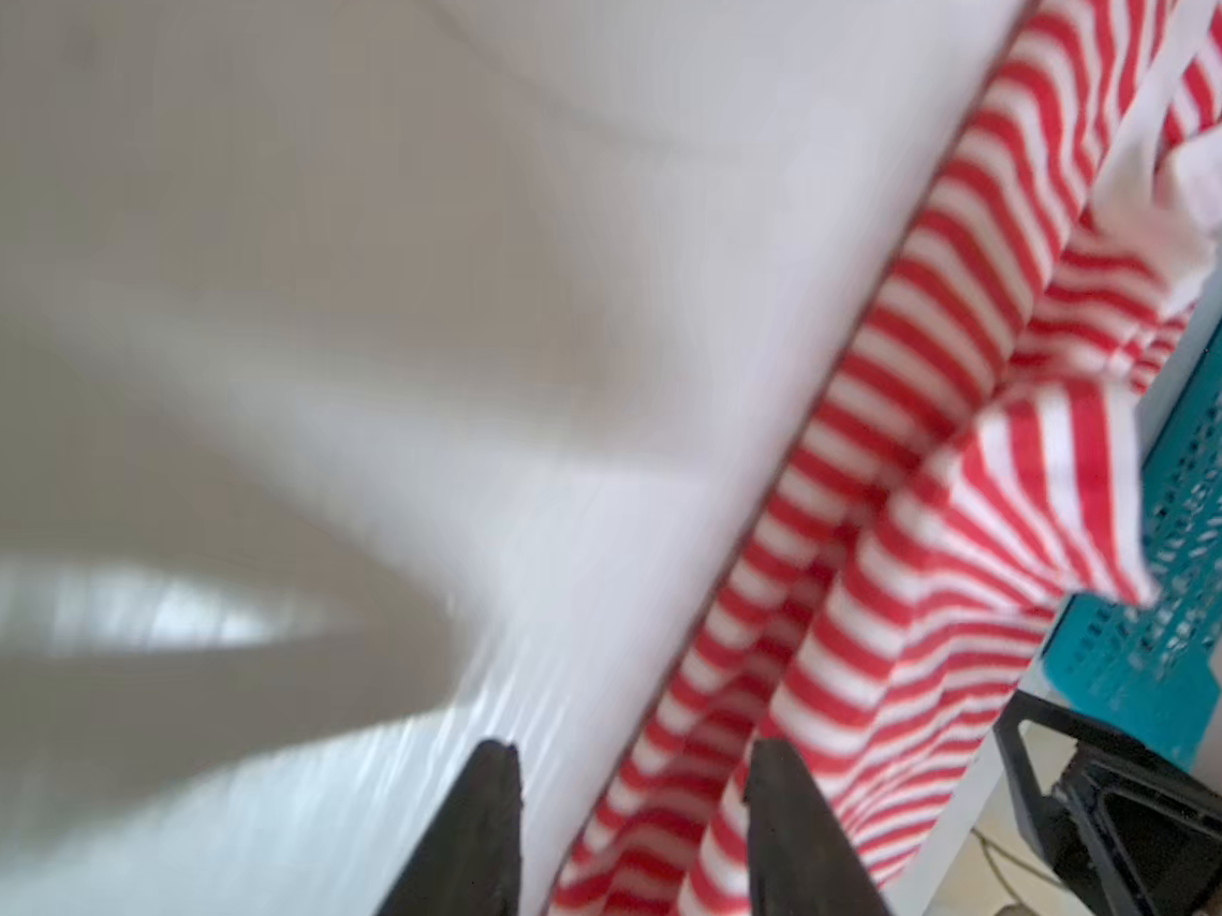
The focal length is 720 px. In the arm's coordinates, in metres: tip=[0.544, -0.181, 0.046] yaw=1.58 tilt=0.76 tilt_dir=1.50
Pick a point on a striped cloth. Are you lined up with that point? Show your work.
Striped cloth: at (857, 634)
Spot straight below the gripper: (518, 666)
Error right in the picture ≈ 0.049 m
Error up in the picture ≈ -0.007 m (as if seen from straight overhead; perspective puts the point's pixel above the landing spot)
Picture right, in the arm's axes = (cos(yaw), sin(yaw)) = (cos(1.58), sin(1.58)) = (-0.009, 1.000)
Picture up, in the arm's axes = (-sin(yaw), cos(yaw)) = (-1.000, -0.009)
Move = error right × picture right + error up × picture up = 0.049 × (-0.009, 1.000) + (-0.007) × (-1.000, -0.009) = (0.007, 0.049) m
Target = tip + move = (0.544, -0.181) + (0.007, 0.049) = (0.551, -0.132) m
Length of the move = √(0.007² + 0.049²) = 0.049 m
Lined up (within 0.02 m)? 0.049 ≥ 0.02, so no
